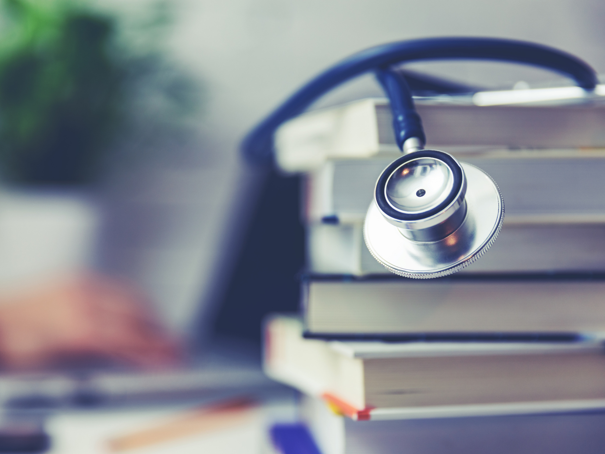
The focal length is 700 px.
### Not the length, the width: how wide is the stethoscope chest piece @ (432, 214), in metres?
That'd be about 0.046 m.

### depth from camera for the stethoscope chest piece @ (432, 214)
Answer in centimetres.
It's roughly 24.3 cm from the lens.

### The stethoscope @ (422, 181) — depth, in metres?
0.255 m or so.

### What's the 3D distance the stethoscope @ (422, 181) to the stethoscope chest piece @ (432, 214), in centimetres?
I get 1.7 cm.

